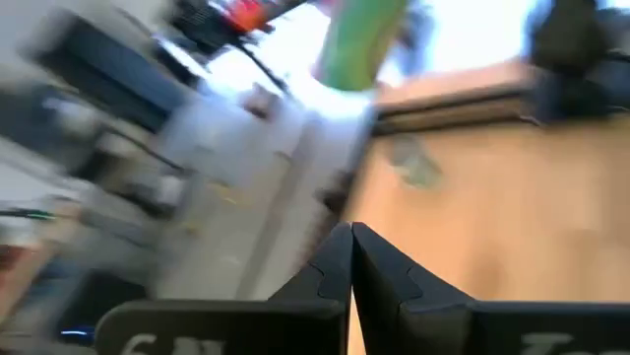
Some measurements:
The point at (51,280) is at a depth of 8.1 feet.
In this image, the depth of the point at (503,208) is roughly 1.6 feet.
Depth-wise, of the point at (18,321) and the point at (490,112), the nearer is the point at (490,112).
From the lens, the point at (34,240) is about 8.2 feet away.
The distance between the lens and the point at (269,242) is 7.2 feet.
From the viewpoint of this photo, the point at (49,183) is 10.6 feet away.
